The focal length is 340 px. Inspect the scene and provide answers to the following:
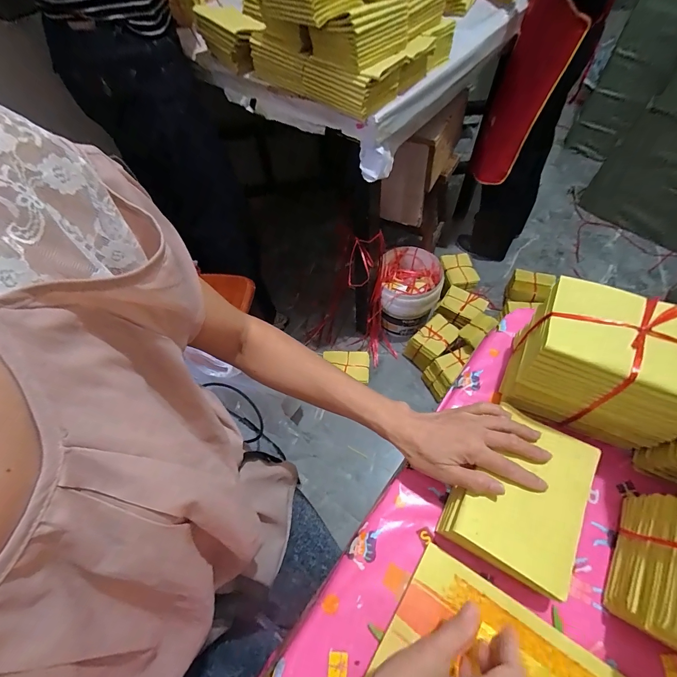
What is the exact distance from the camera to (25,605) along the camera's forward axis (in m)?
0.166

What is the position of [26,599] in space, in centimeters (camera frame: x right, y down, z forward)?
(-14.9, 12.6, 16.7)

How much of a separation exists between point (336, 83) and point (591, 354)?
0.688 meters

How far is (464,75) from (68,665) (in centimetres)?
123.9

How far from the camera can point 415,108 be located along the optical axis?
0.767 meters

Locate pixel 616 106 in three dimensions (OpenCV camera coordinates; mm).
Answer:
(1289, -1064, 1570)

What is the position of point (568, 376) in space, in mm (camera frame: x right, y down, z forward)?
(239, 40, 343)

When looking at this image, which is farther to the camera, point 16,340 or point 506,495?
point 506,495

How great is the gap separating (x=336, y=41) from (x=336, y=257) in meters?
0.878

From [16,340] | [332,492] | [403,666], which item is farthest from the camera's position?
[332,492]

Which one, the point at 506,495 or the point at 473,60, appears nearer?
the point at 506,495

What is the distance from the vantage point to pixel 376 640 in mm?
324

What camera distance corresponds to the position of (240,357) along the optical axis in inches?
15.90

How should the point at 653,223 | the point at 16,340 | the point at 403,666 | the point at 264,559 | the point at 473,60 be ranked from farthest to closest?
the point at 653,223, the point at 473,60, the point at 264,559, the point at 403,666, the point at 16,340

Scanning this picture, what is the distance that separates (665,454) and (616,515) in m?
0.087

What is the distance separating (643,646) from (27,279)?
22.18 inches

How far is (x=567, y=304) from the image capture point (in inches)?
15.66

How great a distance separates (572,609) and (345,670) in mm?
232

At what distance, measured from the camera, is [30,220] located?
6.91 inches

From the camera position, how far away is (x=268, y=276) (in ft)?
4.840

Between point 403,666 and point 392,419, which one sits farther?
point 392,419

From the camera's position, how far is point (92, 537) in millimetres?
187

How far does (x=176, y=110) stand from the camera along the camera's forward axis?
90.9cm
